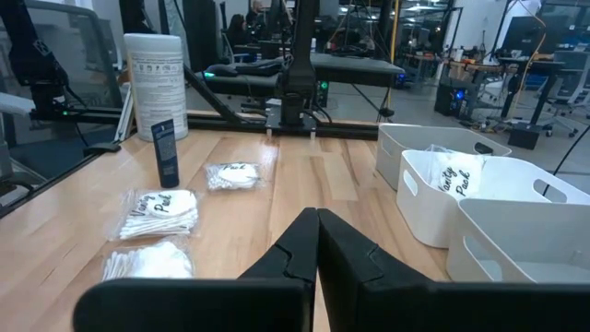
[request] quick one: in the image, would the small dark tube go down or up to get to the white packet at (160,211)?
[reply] down
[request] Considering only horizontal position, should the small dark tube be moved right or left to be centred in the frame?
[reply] right
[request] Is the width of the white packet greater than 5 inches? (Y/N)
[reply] N
